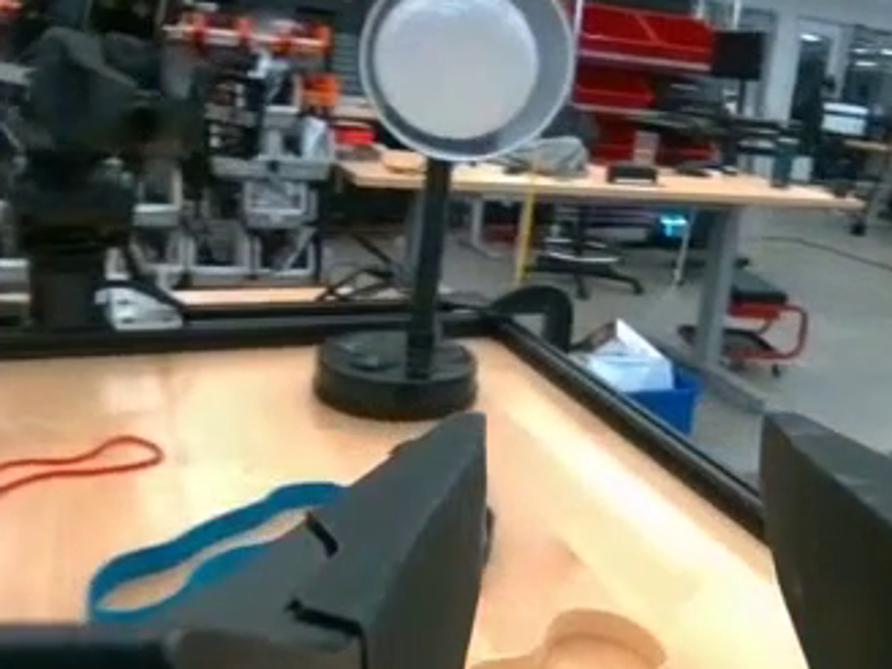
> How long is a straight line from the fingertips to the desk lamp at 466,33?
43.1 centimetres
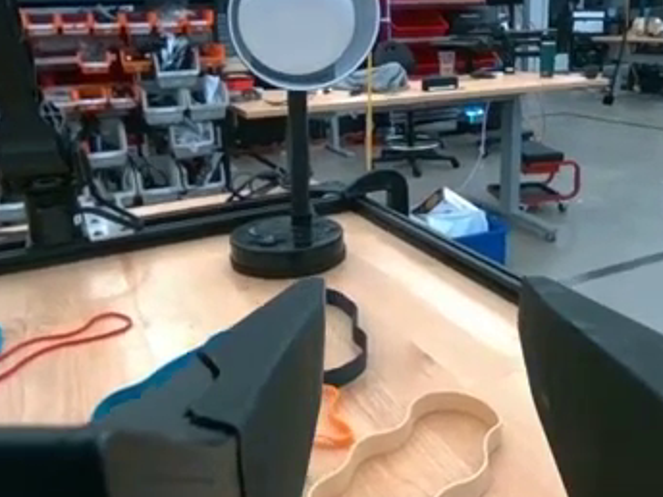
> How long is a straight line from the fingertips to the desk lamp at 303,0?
43.1 centimetres
